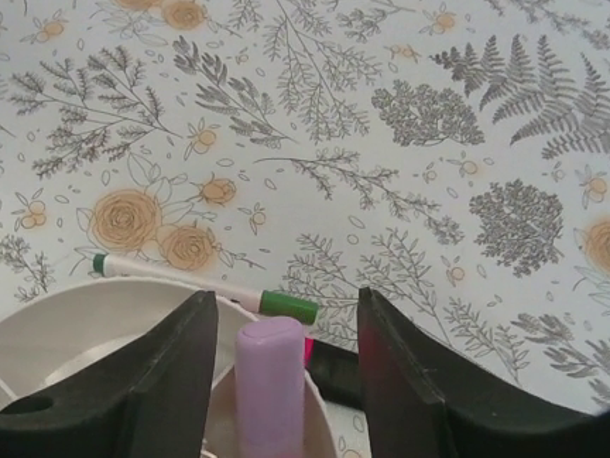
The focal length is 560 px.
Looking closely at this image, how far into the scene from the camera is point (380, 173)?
1.116 ft

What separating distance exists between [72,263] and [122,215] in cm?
3.8

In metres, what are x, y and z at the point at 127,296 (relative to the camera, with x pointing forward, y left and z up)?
(0.206, 0.067, -0.025)

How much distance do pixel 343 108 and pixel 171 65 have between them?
117 mm

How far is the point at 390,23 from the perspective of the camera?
0.394 m

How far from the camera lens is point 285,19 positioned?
0.388 meters

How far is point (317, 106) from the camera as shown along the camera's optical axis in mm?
358

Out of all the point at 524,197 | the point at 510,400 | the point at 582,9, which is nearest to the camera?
the point at 510,400

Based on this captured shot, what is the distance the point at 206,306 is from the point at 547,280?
246 mm

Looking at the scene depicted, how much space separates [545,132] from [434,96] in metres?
0.075

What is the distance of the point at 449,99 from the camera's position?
14.50 inches

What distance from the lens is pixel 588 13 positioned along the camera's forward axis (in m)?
0.412

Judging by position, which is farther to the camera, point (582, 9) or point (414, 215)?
point (582, 9)

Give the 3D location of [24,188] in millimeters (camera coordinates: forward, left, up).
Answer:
(318, 164, 24)

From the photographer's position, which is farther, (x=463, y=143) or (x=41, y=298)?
(x=463, y=143)

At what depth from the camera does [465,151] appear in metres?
0.351

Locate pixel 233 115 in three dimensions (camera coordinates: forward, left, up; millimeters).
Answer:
(351, 45, 72)

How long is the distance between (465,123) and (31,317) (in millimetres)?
278

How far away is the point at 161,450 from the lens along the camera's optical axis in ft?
0.291

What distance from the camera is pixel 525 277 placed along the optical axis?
318 millimetres

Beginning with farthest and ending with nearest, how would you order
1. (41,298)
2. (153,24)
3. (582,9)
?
(582,9) → (153,24) → (41,298)

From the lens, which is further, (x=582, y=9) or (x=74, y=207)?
(x=582, y=9)
